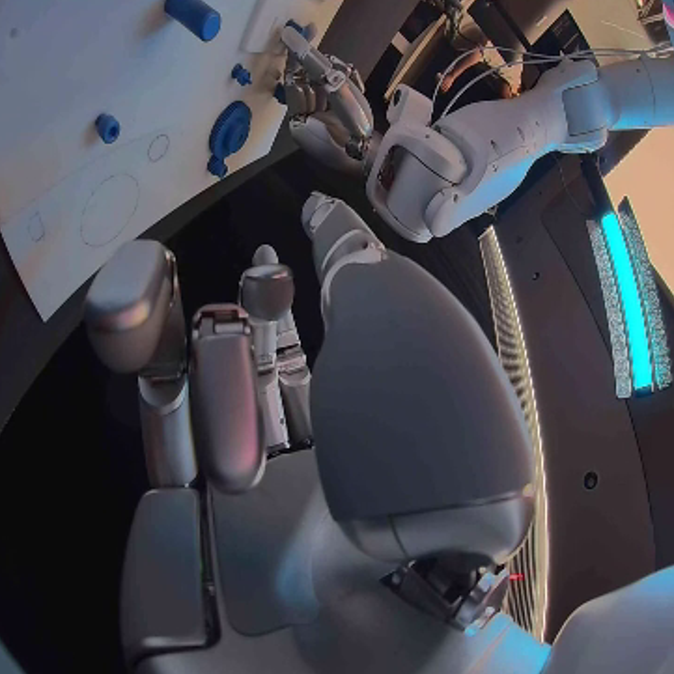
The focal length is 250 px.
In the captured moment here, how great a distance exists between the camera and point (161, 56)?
99 mm

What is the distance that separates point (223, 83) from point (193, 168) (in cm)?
8.9

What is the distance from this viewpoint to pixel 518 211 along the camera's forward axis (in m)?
2.207

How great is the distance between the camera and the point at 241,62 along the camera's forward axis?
17.8cm

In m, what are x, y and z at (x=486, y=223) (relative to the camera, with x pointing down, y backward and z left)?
(-1.036, -2.536, -1.776)

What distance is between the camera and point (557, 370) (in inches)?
48.88

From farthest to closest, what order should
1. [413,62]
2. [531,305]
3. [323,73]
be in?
[531,305] > [413,62] > [323,73]

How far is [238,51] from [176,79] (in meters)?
0.074

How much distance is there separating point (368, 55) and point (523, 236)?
2.364m

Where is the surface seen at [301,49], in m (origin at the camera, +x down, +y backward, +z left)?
(-0.222, -0.177, 0.035)

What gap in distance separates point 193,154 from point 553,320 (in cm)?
206.2

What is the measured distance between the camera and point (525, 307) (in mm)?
1675

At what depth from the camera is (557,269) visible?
4.924 feet

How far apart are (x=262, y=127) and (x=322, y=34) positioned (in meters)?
0.141

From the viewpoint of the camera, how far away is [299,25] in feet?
0.599

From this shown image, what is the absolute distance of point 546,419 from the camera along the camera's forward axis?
1.185 m

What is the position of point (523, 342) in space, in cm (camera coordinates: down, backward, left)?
(6.8, -156.8, -137.5)

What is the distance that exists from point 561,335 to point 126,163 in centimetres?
204.1

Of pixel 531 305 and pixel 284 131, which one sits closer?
pixel 284 131

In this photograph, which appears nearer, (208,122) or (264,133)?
(208,122)

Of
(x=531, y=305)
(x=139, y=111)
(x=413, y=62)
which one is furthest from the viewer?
(x=531, y=305)

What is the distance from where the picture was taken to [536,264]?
5.659 ft

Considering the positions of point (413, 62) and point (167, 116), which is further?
point (413, 62)
